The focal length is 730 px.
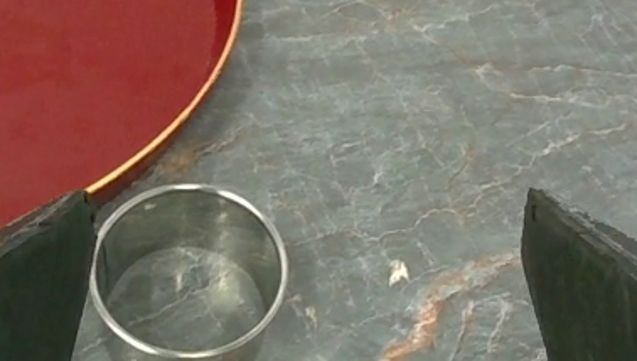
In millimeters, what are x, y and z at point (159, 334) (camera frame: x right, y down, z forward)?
(-53, 50, 244)

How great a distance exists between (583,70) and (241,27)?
0.174 m

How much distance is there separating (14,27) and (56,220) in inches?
8.44

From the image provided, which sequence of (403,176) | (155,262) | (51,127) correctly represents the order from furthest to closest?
(403,176)
(51,127)
(155,262)

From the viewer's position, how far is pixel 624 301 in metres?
0.102

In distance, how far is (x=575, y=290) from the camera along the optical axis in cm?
12.1

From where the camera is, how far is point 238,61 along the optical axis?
327mm

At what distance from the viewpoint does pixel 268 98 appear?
31.6 cm

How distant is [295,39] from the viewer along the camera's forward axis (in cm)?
34.3

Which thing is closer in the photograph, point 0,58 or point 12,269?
point 12,269

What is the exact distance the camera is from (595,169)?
326 mm

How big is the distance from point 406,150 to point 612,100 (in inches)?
4.68

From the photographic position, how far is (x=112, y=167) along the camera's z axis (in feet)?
0.903

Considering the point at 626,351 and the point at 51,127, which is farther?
the point at 51,127

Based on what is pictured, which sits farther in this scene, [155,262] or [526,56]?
[526,56]

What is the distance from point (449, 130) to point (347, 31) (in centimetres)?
7.3

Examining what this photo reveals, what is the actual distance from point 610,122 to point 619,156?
2.1 centimetres

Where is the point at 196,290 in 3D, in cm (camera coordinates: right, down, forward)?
(-4.2, 3.8, 25.6)

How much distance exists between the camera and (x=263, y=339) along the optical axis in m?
0.236

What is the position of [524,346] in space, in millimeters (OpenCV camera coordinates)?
(74, 59, 266)

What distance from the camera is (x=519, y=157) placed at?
1.057 feet

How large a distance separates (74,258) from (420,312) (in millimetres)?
156

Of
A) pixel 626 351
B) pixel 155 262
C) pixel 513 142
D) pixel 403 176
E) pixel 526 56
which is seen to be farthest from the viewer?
pixel 526 56
